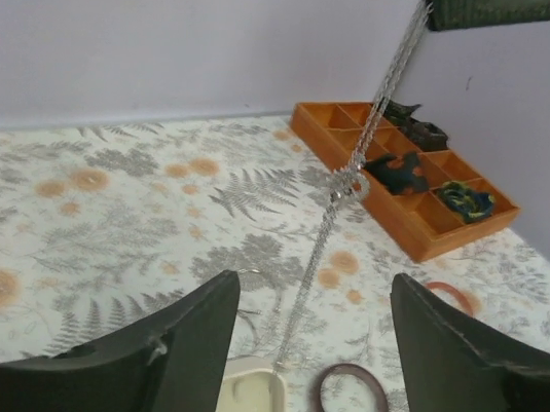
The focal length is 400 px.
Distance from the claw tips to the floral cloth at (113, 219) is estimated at 15 in.
